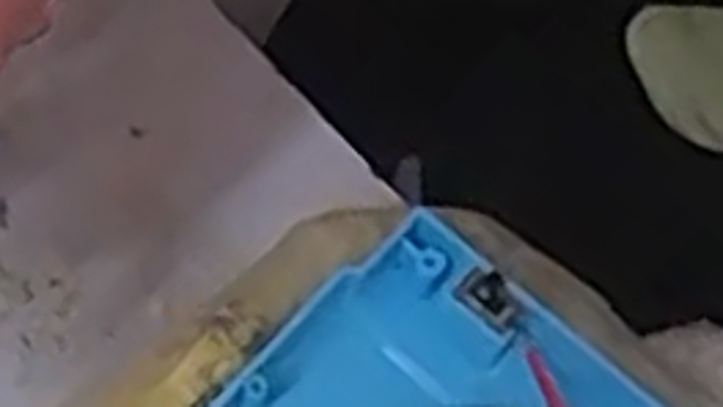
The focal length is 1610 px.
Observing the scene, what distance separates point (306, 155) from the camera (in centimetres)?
30.8

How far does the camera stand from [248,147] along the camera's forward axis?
309 millimetres

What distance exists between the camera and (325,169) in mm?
306

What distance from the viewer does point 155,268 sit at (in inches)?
11.51

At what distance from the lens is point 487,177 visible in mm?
579

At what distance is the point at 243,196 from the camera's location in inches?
11.91

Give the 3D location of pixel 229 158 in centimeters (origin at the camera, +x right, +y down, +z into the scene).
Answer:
(-2.5, -0.9, 30.8)

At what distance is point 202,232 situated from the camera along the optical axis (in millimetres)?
298

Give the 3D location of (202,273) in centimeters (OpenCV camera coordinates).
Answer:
(-2.9, 1.3, 29.3)

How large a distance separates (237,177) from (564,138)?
0.295 m

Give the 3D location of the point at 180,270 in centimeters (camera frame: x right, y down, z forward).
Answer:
(-3.3, 1.2, 29.2)

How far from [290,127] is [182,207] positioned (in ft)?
0.089

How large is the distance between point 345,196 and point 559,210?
29.7 centimetres

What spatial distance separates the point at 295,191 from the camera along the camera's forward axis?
30.4 centimetres

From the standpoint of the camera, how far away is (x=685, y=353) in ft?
0.904
